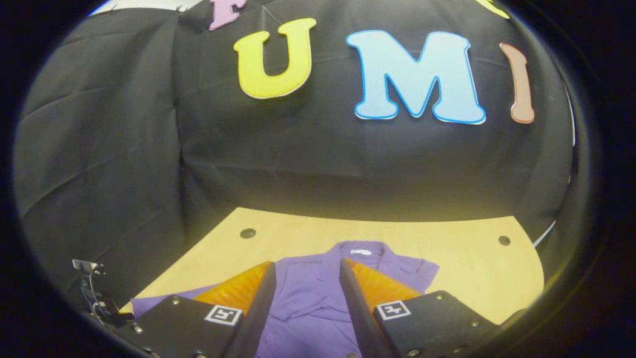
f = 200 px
Tell me which of the point at x=206, y=189 and the point at x=217, y=279 sits nearer to the lens. Format: JSON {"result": "point at x=217, y=279"}
Next: the point at x=277, y=223 or the point at x=238, y=304, which is closer to the camera? Format: JSON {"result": "point at x=238, y=304"}
Distance of the point at x=407, y=194 from the lens (cm)? Format: JSON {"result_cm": 55.7}
What distance is the point at x=322, y=288 from the camera at (cm)? Format: JSON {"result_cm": 35.3}
Please report the distance between the lens and the point at x=415, y=302. (in cm) Format: JSON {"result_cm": 7.0}
